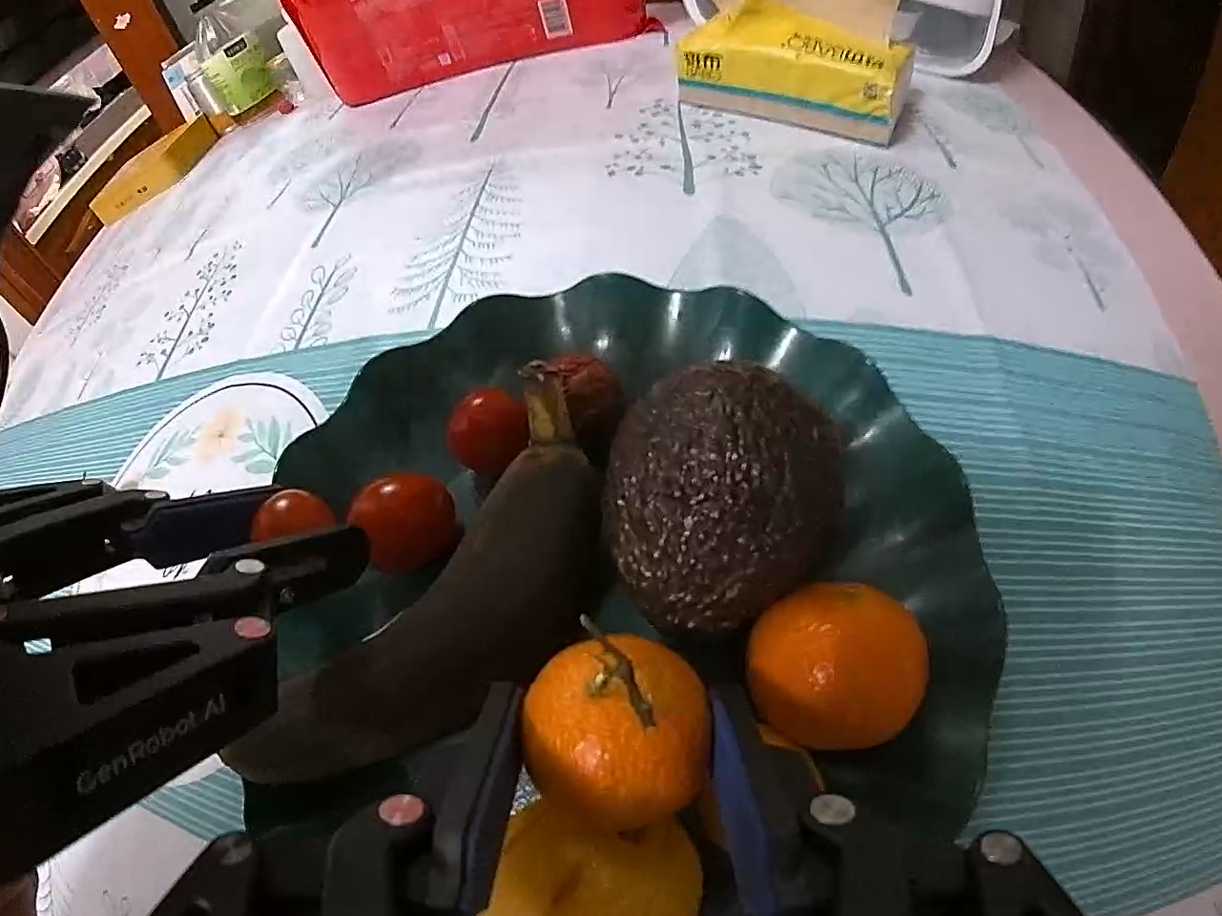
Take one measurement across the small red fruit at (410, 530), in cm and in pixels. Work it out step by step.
Physical size ≈ 3.0 cm
Edge pixels: (382, 477), (428, 562)
Size in pixels = √((428 - 382)² + (562 - 477)²) = 97 px
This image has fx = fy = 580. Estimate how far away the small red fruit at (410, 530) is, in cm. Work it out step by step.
Depth = focal length × physical size / size in pixels = 580 × 3.0 / 97 = 17.9 cm
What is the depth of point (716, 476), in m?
0.125
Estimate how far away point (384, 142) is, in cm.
33.0
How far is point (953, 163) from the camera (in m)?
0.241
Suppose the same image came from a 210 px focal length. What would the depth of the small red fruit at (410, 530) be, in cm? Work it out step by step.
Depth = focal length × physical size / size in pixels = 210 × 3.0 / 97 = 6.5 cm
